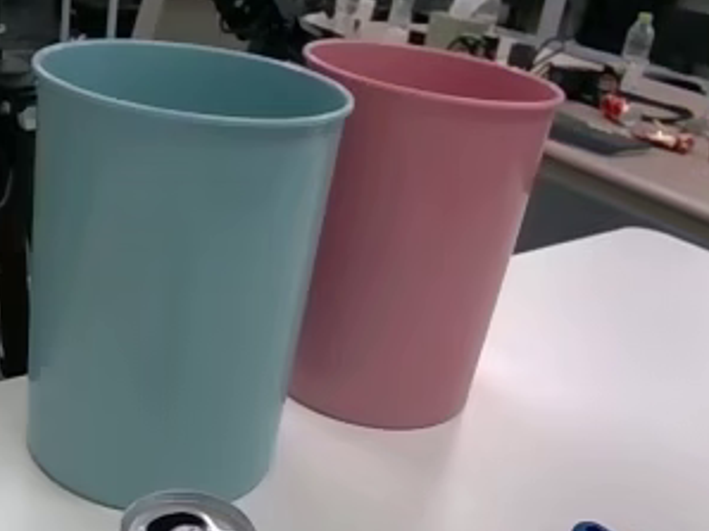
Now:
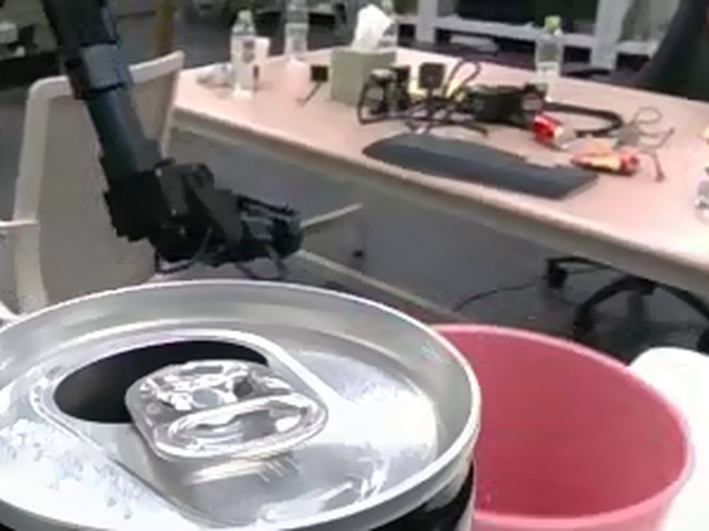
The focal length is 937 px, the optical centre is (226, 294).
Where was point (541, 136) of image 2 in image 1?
[609, 113]
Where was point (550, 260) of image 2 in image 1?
hidden
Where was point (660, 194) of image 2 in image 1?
[706, 170]
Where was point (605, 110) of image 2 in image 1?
[678, 106]
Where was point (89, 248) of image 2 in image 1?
hidden
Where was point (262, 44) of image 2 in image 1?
[368, 3]
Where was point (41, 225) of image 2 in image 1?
hidden
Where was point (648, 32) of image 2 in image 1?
out of view
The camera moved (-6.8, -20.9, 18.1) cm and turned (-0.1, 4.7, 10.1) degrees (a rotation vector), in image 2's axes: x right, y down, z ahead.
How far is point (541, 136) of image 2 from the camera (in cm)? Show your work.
Same point in image 1: (609, 113)
Lens distortion: small
With the camera's turn undone = (609, 113) rotated by (0.1, -4.7, -10.1) degrees = (486, 60)
Parallax in y = 60 - 136 = -76 px
Pixels from centre = 60 - 294 = -234 px
Depth = (focal length * move down - pixels from centre * move ahead) / parallax = (937 * (-20.9) - (-234) * 18.1) / (-76) = (-19583.3 - (-4235.4)) / (-76) = -15347.9 / (-76) = 201.9 cm
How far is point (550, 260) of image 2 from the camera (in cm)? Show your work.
Same point in image 1: hidden, so can't triangulate
Depth ≈ 326.9 cm
